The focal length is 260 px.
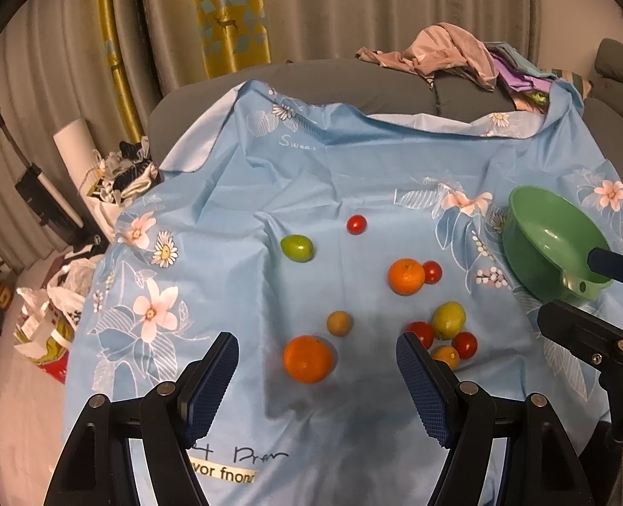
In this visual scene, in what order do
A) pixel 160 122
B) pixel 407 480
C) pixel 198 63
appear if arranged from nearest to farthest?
pixel 407 480 → pixel 160 122 → pixel 198 63

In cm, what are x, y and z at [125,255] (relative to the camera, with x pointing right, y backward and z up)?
(-29.6, -34.3, 0.0)

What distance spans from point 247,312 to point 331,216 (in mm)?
183

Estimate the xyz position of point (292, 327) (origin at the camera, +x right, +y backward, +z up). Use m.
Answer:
(-0.020, -0.273, -0.079)

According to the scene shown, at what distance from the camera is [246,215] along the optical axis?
361mm

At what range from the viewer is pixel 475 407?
0.06m

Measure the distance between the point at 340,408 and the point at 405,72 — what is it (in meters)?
0.73

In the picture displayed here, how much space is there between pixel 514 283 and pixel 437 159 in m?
0.33

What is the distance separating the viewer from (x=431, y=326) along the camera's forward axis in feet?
0.77

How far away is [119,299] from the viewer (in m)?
0.31

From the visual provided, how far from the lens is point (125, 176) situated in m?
0.52

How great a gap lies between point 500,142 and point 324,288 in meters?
0.61

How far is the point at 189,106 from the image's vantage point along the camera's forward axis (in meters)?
0.54

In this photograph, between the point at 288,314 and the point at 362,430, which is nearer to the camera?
the point at 362,430

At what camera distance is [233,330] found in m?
0.27

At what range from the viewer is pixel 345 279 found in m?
0.31

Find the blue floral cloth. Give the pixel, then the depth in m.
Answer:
(235, 212), 0.377 m

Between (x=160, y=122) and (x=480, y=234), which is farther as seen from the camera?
(x=160, y=122)
